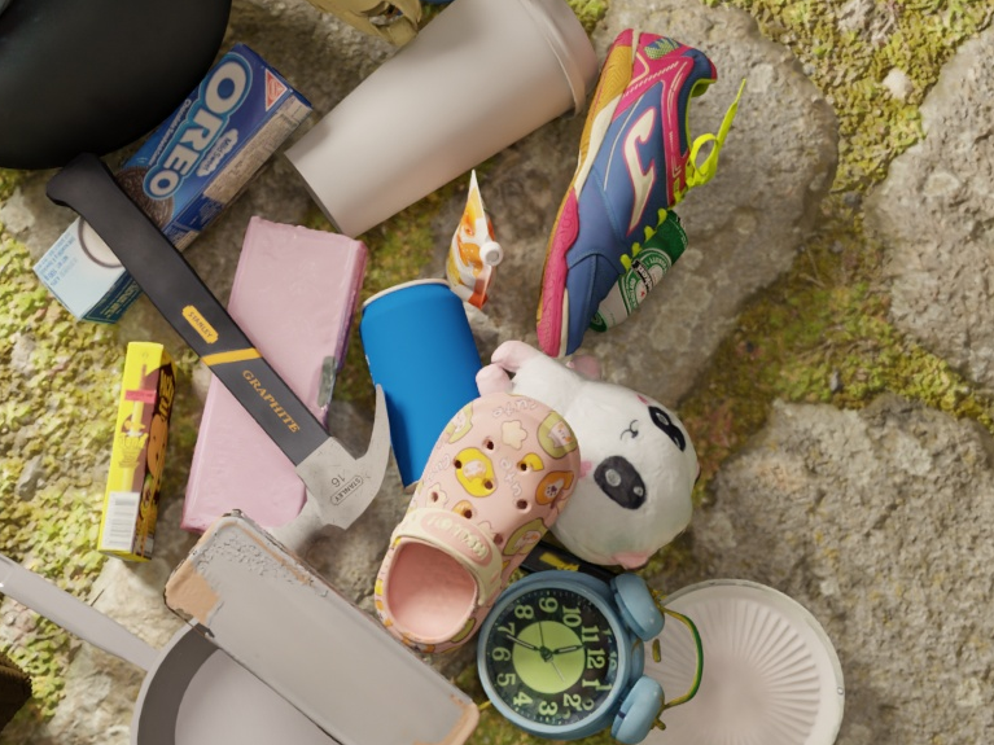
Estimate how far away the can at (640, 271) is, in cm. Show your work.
Opposite edges: (679, 219), (595, 331)
Actual span across the line of sight ≈ 10.6 cm
Span in pixels = √((679 - 595)² + (331 - 219)²) = 140 px
Focal length ≈ 1190 px
Distance from the camera = focal length × actual span / span in pixels = 1190 × 10.6 / 140 = 90.1 cm
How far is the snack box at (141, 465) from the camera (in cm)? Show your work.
Opposite edges: (155, 343), (123, 559)
Actual span across the line of sight ≈ 15.5 cm
Span in pixels = √((155 - 123)² + (559 - 343)²) = 218 px
Distance from the camera = focal length × actual span / span in pixels = 1190 × 15.5 / 218 = 84.6 cm
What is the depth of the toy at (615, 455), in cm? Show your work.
Opposite edges: (519, 340), (635, 569)
Actual span across the line of sight ≈ 17.9 cm
Span in pixels = √((635 - 519)² + (569 - 340)²) = 257 px
Distance from the camera = focal length × actual span / span in pixels = 1190 × 17.9 / 257 = 82.9 cm
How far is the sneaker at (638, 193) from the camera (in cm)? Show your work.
Opposite edges: (675, 40), (569, 355)
Actual span across the line of sight ≈ 23.0 cm
Span in pixels = √((675 - 569)² + (355 - 40)²) = 332 px
Distance from the camera = focal length × actual span / span in pixels = 1190 × 23.0 / 332 = 82.4 cm
